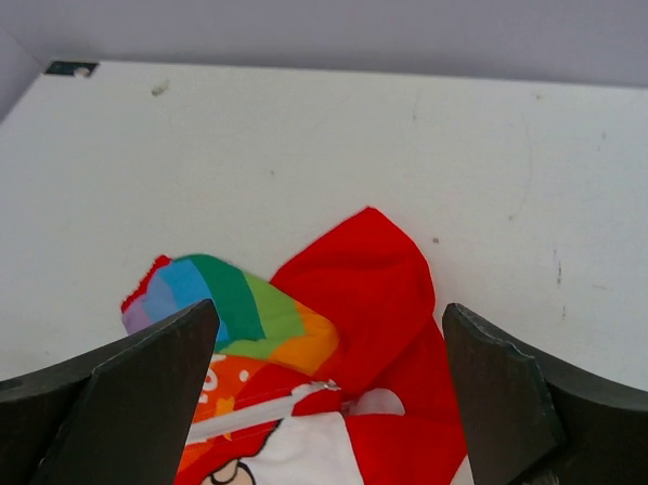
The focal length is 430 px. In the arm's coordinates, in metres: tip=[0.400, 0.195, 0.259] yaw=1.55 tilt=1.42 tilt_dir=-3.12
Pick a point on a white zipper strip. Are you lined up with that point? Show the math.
White zipper strip: at (255, 411)
Going straight down, the gripper lands at: (404, 426)
Gap right in the image ≈ -0.098 m
Gap up in the image ≈ 0.001 m
Image right, in the arm's axes = (cos(yaw), sin(yaw)) = (cos(1.55), sin(1.55)) = (0.021, 1.000)
Image up, in the arm's axes = (-sin(yaw), cos(yaw)) = (-1.000, 0.021)
Move = gap right × image right + gap up × image up = -0.098 × (0.021, 1.000) + 0.001 × (-1.000, 0.021) = (-0.003, -0.098) m
Target = tip + move = (0.400, 0.195) + (-0.003, -0.098) = (0.397, 0.097) m
Length of the move = √((-0.003)² + (-0.098)²) = 0.098 m
Lined up (within 0.02 m)? 0.098 ≥ 0.02, so no
